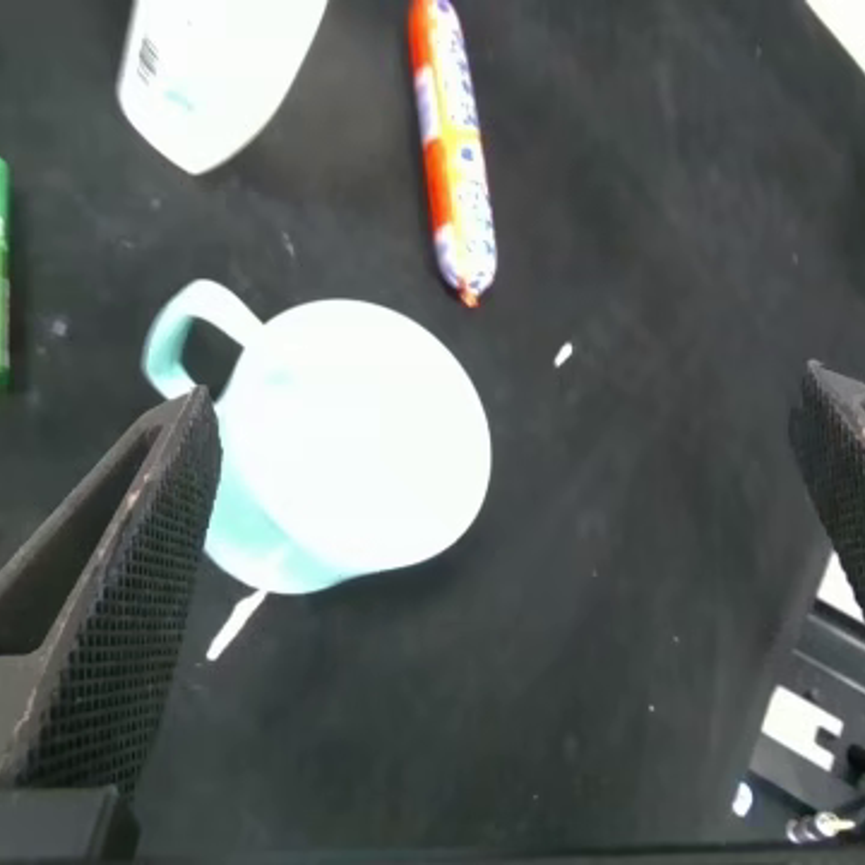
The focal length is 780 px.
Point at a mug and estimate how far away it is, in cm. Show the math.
Position in the image: (349, 469)
Edges: (287, 311), (378, 572)
Size in the image = √((378 − 287)² + (572 − 311)²) = 276 px
Actual size ≈ 7.6 cm
Distance from the camera = focal length × actual size ÷ size in the image = 780 × 7.6 ÷ 276 = 21.5 cm
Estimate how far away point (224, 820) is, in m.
0.25
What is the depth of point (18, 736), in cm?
6.6
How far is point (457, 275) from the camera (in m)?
0.35
